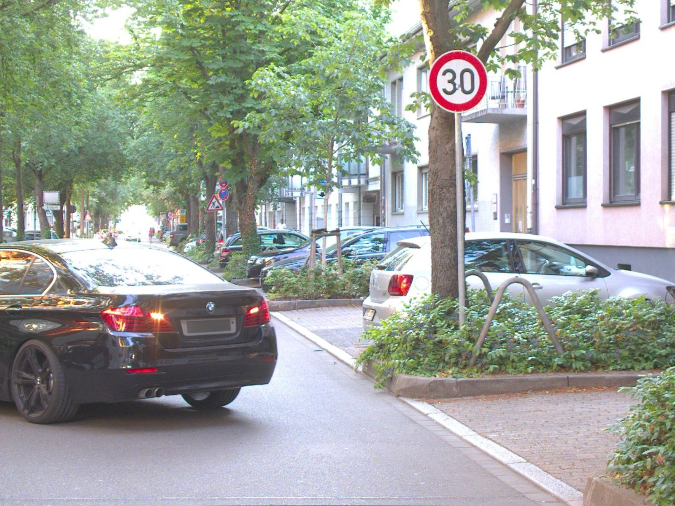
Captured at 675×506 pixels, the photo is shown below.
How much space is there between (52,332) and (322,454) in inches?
99.9

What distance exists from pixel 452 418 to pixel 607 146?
17.7 meters

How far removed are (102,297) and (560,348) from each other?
518 centimetres

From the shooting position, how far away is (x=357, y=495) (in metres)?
8.42

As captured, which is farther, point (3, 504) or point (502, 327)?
point (502, 327)

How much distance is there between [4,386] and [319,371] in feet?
15.8

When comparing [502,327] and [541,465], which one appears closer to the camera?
[541,465]

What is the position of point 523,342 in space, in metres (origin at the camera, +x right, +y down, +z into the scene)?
(1.77, 0.85, 13.76)

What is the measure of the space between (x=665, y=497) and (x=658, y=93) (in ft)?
63.9

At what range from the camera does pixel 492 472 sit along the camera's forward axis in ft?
30.5

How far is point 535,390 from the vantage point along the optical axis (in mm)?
13066

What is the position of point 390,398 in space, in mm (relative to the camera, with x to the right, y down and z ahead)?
(493, 1351, 13529)

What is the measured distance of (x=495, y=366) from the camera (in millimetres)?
13524

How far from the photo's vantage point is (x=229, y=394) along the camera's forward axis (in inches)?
474

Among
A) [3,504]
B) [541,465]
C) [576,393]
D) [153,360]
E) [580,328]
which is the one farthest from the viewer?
[580,328]

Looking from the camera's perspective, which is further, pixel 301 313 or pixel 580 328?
pixel 301 313

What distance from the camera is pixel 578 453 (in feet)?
32.5

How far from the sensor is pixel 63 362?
1097 cm

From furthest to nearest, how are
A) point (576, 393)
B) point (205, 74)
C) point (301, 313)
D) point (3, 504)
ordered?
point (205, 74)
point (301, 313)
point (576, 393)
point (3, 504)

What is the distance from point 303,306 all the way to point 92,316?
15.8 meters

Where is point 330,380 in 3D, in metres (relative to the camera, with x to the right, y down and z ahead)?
(-0.07, 1.31, 14.96)

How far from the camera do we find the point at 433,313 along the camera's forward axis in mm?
14353

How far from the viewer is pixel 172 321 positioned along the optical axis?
10831 millimetres
